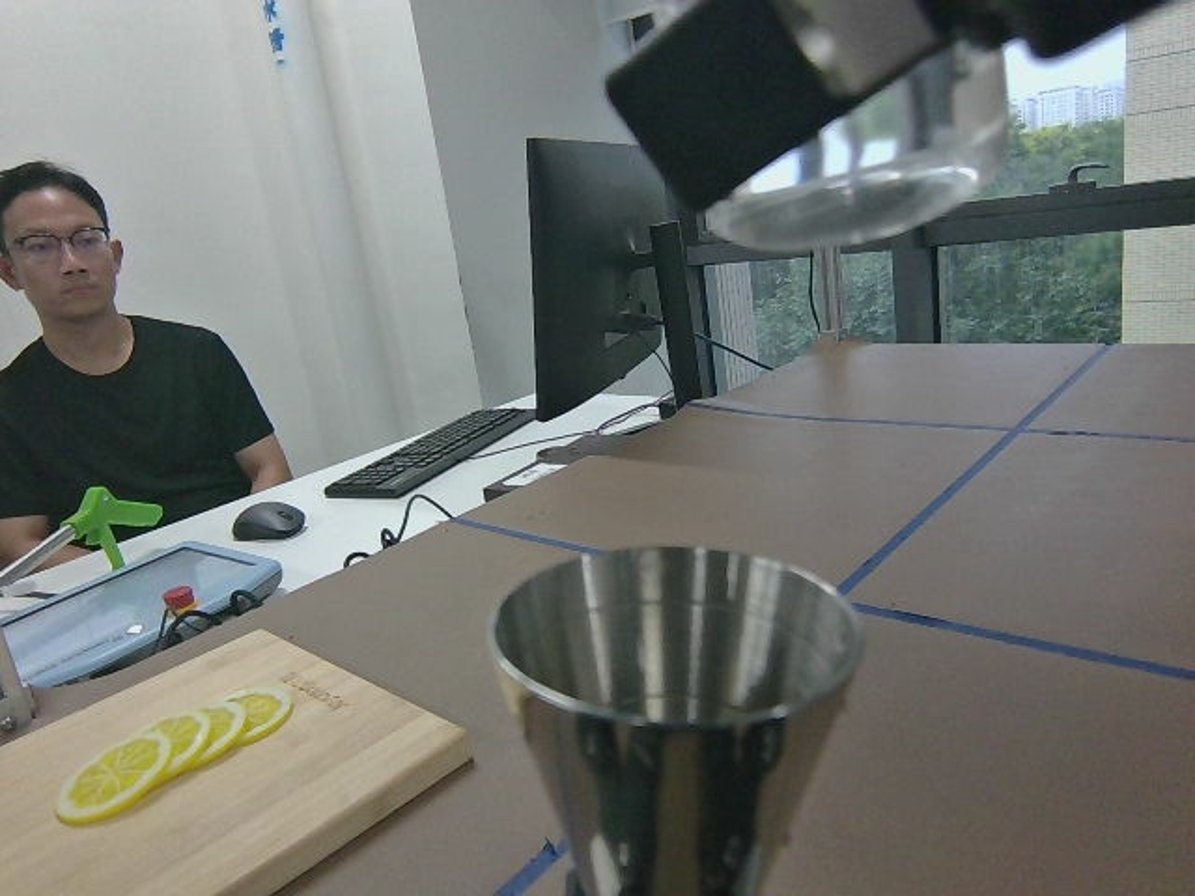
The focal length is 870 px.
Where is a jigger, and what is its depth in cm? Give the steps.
Pixel: (691, 742)
Edges: (521, 721), (831, 721)
Span in pixels = 831 - 521 = 310 px
Real span ≈ 6.1 cm
Depth = focal length * real span / span in pixels = 870 * 6.1 / 310 = 17.1 cm
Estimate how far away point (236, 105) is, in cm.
256.9
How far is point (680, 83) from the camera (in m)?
0.112
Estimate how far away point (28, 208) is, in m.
1.414
